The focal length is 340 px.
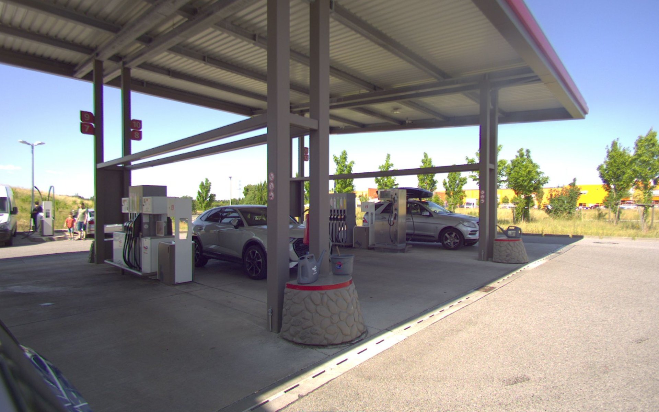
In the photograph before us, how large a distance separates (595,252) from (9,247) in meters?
22.2

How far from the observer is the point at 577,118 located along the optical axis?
1239 centimetres

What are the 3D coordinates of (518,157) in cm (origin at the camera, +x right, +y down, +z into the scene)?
(1417, -335, 2502)

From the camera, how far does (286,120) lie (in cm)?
394

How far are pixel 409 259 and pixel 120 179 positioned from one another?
8.67m

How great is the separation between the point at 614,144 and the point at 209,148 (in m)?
27.8

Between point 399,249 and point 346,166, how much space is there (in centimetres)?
2134

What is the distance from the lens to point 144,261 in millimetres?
7239

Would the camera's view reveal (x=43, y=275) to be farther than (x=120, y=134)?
No

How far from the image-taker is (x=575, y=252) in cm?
1083

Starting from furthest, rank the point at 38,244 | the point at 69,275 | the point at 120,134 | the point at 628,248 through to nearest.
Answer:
the point at 38,244
the point at 628,248
the point at 120,134
the point at 69,275

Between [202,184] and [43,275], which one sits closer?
[43,275]

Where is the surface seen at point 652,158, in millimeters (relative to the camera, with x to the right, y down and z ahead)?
(16620, -2290, 17360)

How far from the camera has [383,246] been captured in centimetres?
1148

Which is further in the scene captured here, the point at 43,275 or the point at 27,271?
the point at 27,271

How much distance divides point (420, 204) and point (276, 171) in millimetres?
9472

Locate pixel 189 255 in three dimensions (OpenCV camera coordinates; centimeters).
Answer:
(-263, 97, 668)

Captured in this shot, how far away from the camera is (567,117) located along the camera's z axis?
1239 centimetres

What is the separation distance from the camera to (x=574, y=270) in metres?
7.68

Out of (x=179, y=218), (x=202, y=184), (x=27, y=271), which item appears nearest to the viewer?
(x=179, y=218)

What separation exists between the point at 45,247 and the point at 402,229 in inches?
575

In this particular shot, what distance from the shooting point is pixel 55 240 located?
16.4 m

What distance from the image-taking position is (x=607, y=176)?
916 inches
